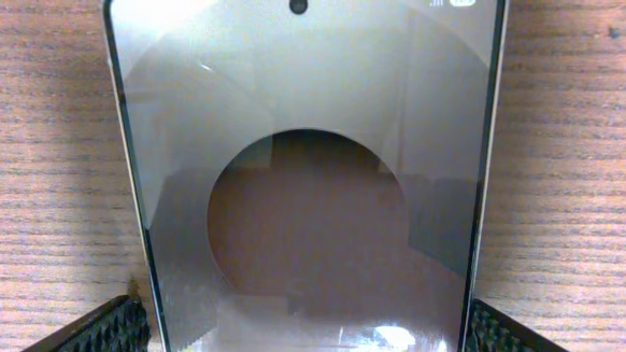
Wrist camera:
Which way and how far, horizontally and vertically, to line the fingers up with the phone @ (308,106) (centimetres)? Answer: 0.1 centimetres to the right and 5.7 centimetres up
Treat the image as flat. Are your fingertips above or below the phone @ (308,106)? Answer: below
